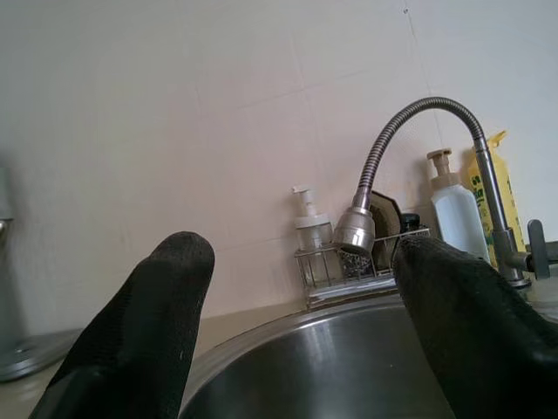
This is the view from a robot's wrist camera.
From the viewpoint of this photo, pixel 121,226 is 0.65 meters away.
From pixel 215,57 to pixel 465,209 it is 0.47 meters.
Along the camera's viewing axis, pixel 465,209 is 0.48 meters out.
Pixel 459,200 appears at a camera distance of 0.49 meters.
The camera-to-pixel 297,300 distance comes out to 0.59 meters.
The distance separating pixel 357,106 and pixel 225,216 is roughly 0.29 meters.
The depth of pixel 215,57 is 0.61 meters.
